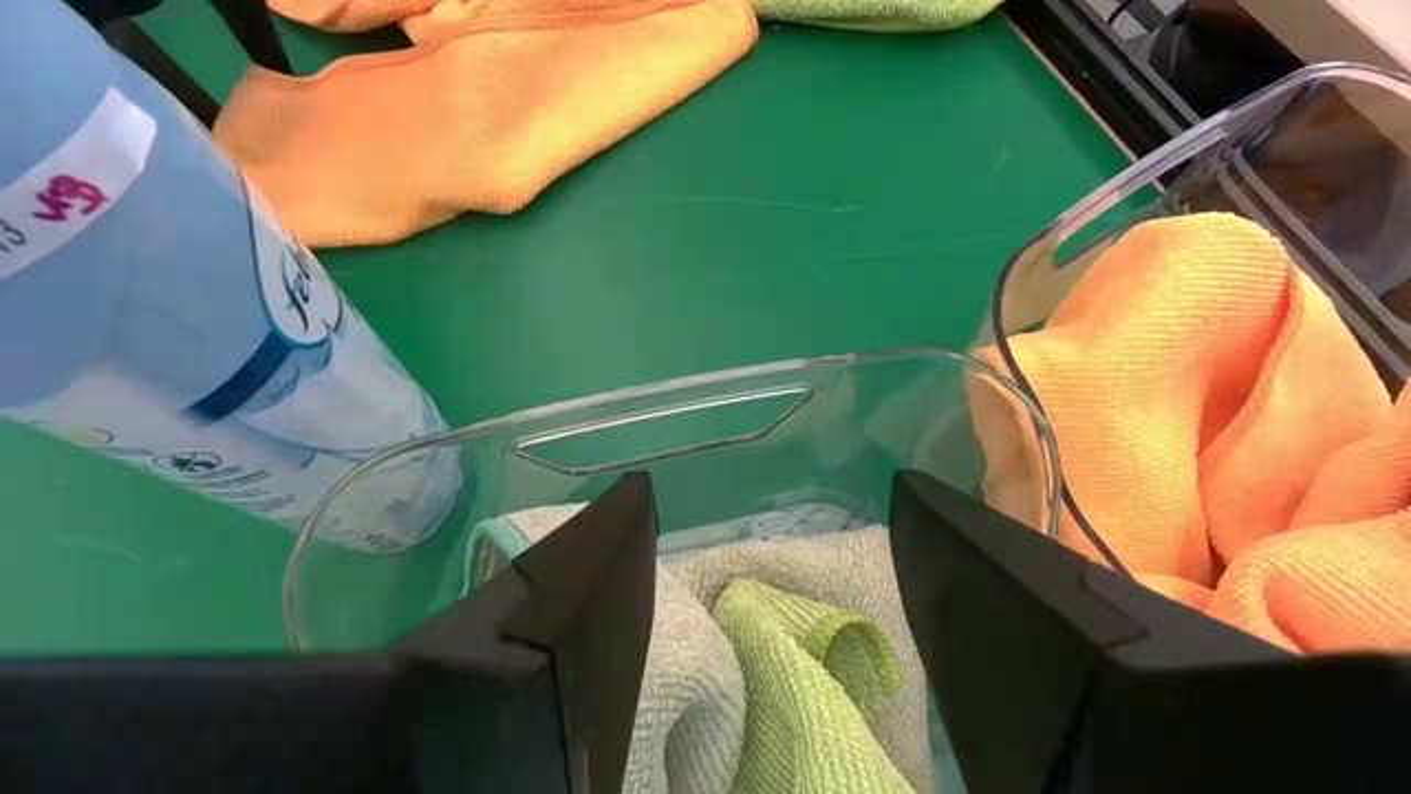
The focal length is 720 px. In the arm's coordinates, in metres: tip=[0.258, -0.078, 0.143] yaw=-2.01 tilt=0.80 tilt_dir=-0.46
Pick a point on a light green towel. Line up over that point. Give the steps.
Light green towel: pixel (810, 682)
Where the gripper would land: (741, 593)
Error right in the picture ≈ 0.012 m
Error up in the picture ≈ -0.022 m
Picture right, in the arm's axes = (cos(yaw), sin(yaw)) = (cos(-2.01), sin(-2.01)) = (-0.425, -0.905)
Picture up, in the arm's axes = (-sin(yaw), cos(yaw)) = (0.905, -0.425)
Move = error right × picture right + error up × picture up = 0.012 × (-0.425, -0.905) + (-0.022) × (0.905, -0.425) = (-0.025, -0.002) m
New position = tip + move = (0.258, -0.078) + (-0.025, -0.002) = (0.233, -0.080) m
Distance to move = √((-0.025)² + (-0.002)²) = 0.025 m
Lined up before moving (within 0.02 m)? 0.025 ≥ 0.02, so no
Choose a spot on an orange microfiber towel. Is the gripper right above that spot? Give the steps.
Orange microfiber towel: pixel (428, 131)
Where the gripper would land: (741, 593)
Error right in the picture ≈ -0.116 m
Error up in the picture ≈ 0.184 m
Picture right, in the arm's axes = (cos(yaw), sin(yaw)) = (cos(-2.01), sin(-2.01)) = (-0.425, -0.905)
Picture up, in the arm's axes = (-sin(yaw), cos(yaw)) = (0.905, -0.425)
Move = error right × picture right + error up × picture up = -0.116 × (-0.425, -0.905) + 0.184 × (0.905, -0.425) = (0.216, 0.027) m
New position = tip + move = (0.258, -0.078) + (0.216, 0.027) = (0.474, -0.051) m
Distance to move = √(0.216² + 0.027²) = 0.218 m
Lined up (within 0.02 m)? 0.218 ≥ 0.02, so no
